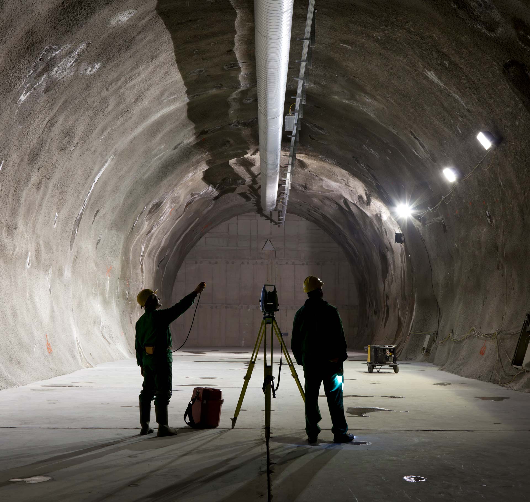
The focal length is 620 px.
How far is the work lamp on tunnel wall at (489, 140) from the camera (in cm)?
950.8
